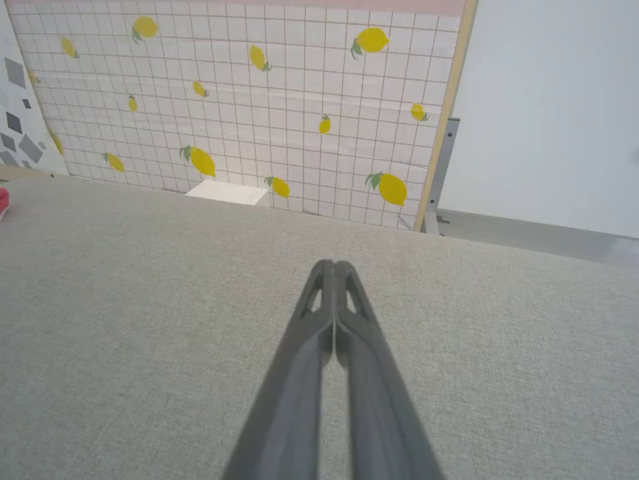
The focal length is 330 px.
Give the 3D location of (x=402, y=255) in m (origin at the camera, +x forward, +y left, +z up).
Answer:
(0.386, -0.098, -0.018)

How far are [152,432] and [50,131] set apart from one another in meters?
1.291

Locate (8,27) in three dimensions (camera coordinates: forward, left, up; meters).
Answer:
(0.921, 0.918, 0.626)

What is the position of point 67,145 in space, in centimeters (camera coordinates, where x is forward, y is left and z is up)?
(111.1, 86.2, 32.3)

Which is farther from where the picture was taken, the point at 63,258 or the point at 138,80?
the point at 138,80

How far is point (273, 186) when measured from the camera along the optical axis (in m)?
0.999

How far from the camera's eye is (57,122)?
1.065m

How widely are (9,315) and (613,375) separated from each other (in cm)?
51.3

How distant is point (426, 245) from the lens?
0.410 m

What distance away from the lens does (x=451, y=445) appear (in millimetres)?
209

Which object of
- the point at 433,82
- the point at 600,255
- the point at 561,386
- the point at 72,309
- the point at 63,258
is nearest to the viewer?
the point at 561,386

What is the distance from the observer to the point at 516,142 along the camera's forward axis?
0.930 meters

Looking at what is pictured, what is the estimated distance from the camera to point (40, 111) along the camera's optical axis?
3.466ft

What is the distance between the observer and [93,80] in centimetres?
95.2

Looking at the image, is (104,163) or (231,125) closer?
(231,125)

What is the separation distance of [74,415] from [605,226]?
1.315 meters

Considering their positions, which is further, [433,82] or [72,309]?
[433,82]

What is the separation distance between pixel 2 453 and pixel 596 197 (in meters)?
1.300

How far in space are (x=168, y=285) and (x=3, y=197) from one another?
297 millimetres

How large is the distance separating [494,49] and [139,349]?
100.4cm

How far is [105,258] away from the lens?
34.9 centimetres

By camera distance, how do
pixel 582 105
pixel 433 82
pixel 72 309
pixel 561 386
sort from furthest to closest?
pixel 582 105 → pixel 433 82 → pixel 72 309 → pixel 561 386

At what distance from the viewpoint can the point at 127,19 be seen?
2.732ft
